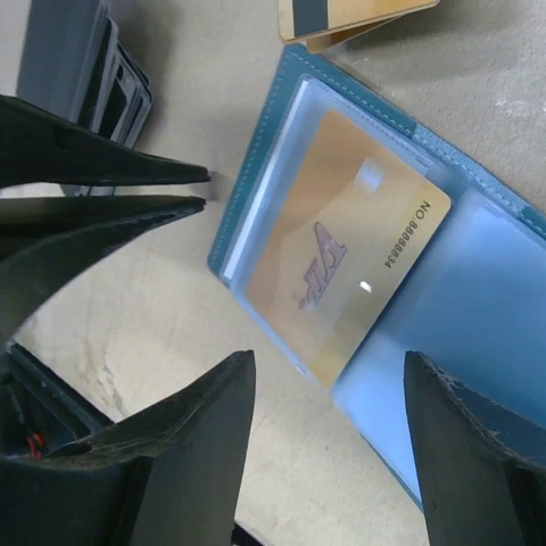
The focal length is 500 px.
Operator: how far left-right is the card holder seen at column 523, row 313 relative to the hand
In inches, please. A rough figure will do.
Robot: 2 in right
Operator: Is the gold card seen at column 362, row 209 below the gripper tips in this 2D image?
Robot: no
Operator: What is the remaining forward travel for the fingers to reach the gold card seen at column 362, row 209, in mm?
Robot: 42 mm
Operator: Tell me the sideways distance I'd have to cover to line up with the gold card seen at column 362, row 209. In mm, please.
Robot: 11 mm right
